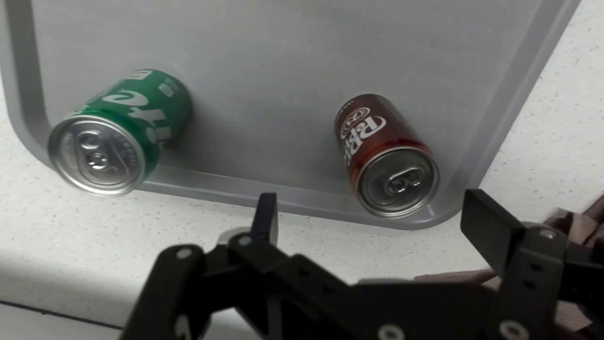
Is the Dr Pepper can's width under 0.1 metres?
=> yes
